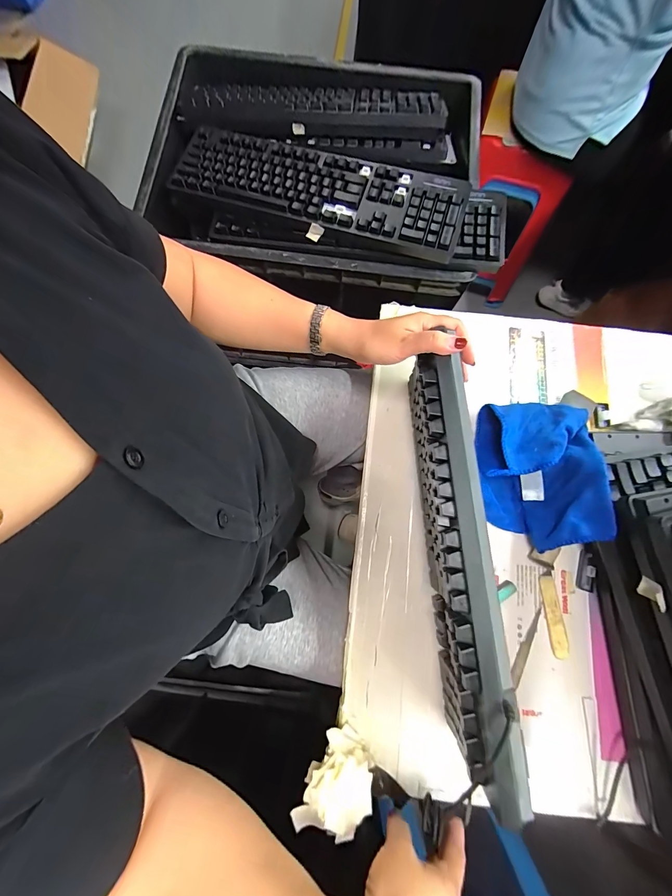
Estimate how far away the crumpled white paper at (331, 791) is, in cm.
34.0
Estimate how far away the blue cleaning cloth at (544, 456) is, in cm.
41.3
